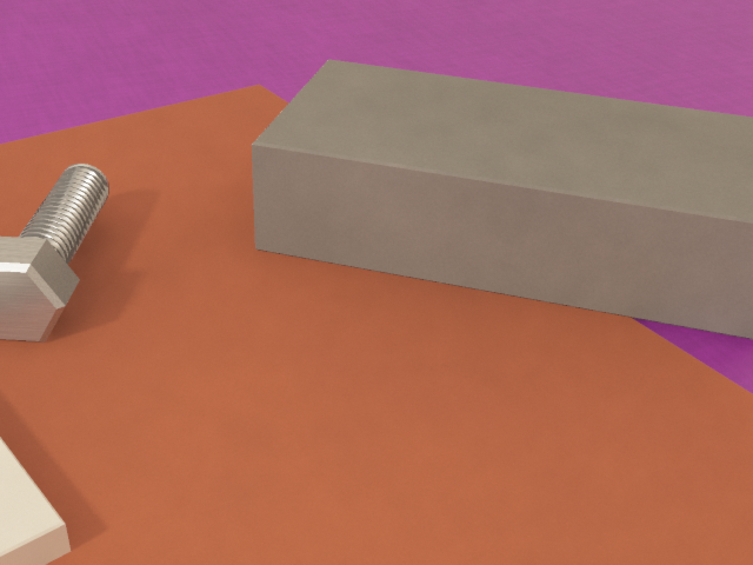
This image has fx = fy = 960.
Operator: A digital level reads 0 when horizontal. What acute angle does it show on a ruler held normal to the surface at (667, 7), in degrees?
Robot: 90°
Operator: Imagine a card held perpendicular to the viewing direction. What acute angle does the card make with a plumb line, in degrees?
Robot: 33°
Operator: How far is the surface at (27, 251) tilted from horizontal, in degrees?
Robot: 0°
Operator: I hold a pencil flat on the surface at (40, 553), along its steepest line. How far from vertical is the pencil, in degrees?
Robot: 0°
